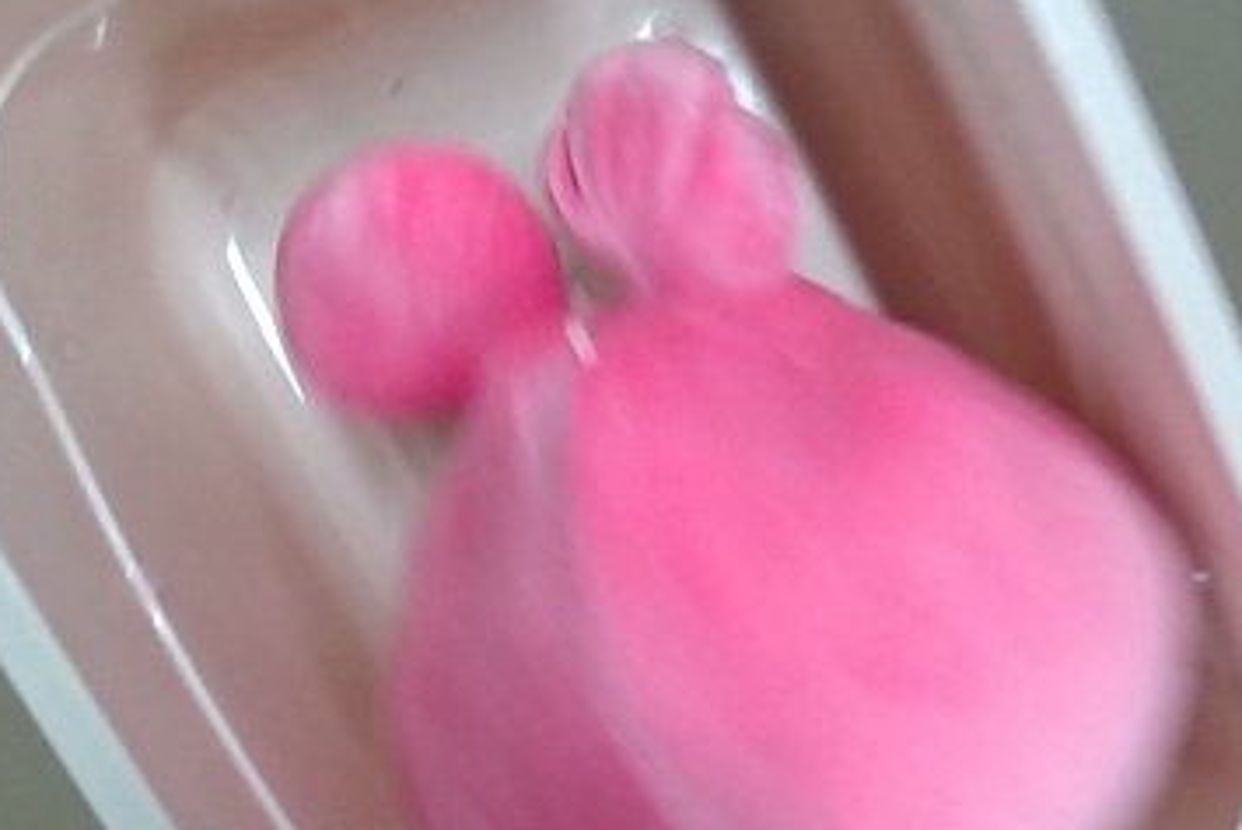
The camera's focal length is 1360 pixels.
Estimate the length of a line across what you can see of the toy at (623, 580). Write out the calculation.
Real size ≈ 14.9 cm
Edges: (388, 682), (1034, 403)
Apparent size = √((1034 − 388)² + (682 − 403)²) = 704 px
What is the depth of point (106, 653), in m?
0.289
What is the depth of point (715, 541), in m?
0.256
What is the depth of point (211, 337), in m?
0.378
